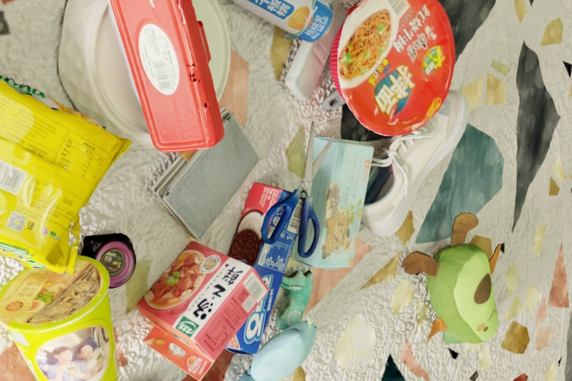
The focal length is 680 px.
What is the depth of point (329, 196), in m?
0.895
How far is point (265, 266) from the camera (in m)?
0.820
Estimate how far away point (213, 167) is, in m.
0.772
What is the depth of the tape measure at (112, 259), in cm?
72.5
